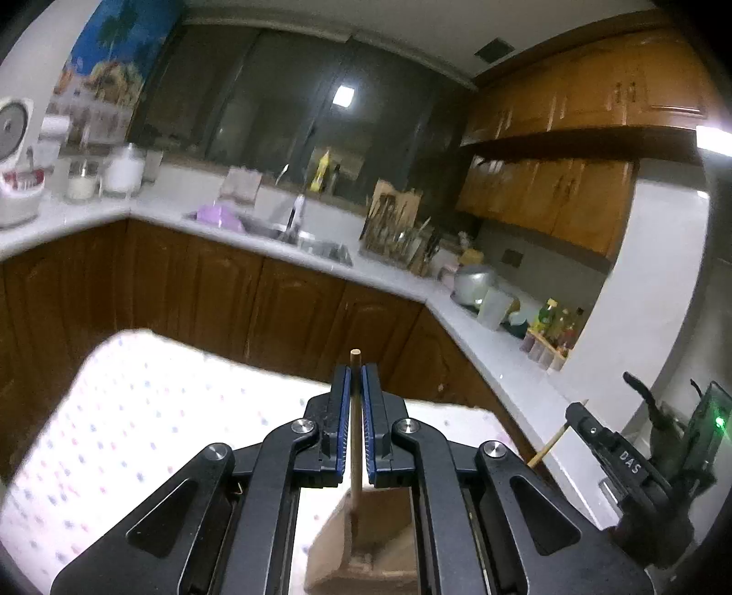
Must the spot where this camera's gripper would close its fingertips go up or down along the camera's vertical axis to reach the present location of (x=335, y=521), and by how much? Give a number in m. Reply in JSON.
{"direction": "down", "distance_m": 0.146}

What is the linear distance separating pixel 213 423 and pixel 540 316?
123.9cm

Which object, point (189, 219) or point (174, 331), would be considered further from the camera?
point (174, 331)

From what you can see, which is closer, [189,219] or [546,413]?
[546,413]

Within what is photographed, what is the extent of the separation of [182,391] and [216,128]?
5.877ft

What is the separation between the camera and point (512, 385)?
65.9cm

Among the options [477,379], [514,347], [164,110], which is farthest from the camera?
[164,110]

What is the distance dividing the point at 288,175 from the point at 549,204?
139.0 cm

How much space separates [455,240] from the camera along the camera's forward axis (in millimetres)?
1782

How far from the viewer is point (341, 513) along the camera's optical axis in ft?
0.573

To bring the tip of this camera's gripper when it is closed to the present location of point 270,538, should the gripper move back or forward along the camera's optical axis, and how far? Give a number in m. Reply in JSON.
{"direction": "back", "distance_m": 0.095}

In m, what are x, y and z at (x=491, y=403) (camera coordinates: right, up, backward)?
(0.368, -0.270, -0.647)

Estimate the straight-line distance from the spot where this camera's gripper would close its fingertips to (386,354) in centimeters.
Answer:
121.6

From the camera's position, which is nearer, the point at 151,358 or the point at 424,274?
the point at 151,358

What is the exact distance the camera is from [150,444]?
0.248 m

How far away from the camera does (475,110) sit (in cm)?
143.1

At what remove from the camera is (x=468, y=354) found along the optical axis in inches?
31.95

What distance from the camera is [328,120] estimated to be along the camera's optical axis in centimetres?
152.4

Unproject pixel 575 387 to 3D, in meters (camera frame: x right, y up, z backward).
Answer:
(0.710, -0.276, -0.659)

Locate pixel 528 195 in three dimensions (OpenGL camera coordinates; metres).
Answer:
(0.799, 0.478, -1.039)

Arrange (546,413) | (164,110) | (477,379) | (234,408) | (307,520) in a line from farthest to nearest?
1. (164,110)
2. (477,379)
3. (546,413)
4. (234,408)
5. (307,520)

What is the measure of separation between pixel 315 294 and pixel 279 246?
0.253 metres

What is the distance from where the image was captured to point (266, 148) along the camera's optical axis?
60.65 inches

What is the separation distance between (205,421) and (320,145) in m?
1.688

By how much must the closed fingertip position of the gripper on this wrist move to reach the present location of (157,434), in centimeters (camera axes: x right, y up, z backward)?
(-24.9, -13.6, -13.7)

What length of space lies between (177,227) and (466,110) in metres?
1.930

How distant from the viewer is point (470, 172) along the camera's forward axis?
159.1cm
